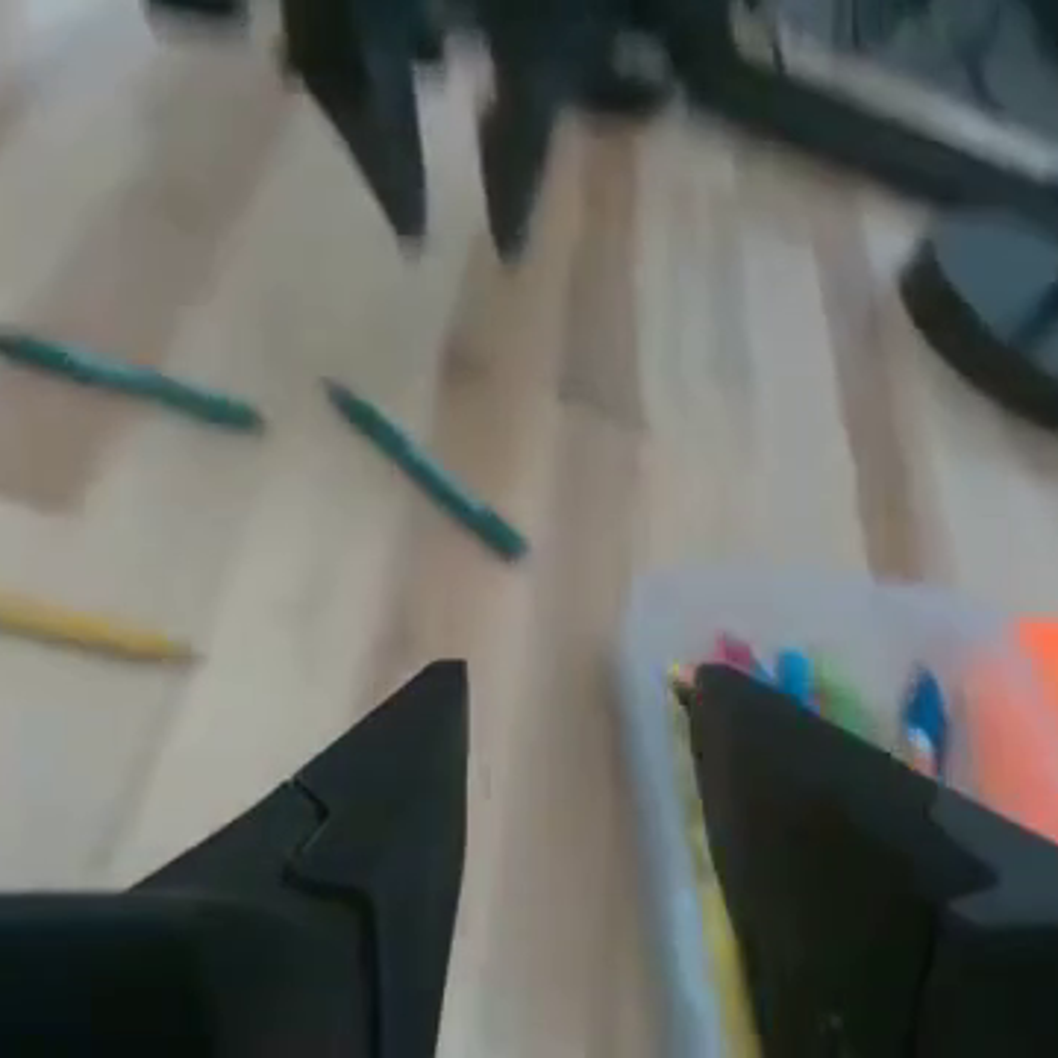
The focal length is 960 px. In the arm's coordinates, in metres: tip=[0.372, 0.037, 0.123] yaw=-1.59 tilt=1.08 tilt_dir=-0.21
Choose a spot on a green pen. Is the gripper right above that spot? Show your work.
Green pen: at (468, 509)
Spot straight below the gripper: (328, 1000)
Gap right in the image ≈ 0.028 m
Gap up in the image ≈ 0.150 m
Image right, in the arm's axes = (cos(yaw), sin(yaw)) = (cos(-1.59), sin(-1.59)) = (-0.019, -1.000)
Image up, in the arm's axes = (-sin(yaw), cos(yaw)) = (1.000, -0.019)
Move = gap right × image right + gap up × image up = 0.028 × (-0.019, -1.000) + 0.150 × (1.000, -0.019) = (0.149, -0.031) m
New position = tip + move = (0.372, 0.037) + (0.149, -0.031) = (0.521, 0.006) m
Distance to move = √(0.149² + (-0.031)²) = 0.152 m
Lined up (within 0.02 m)? 0.152 ≥ 0.02, so no
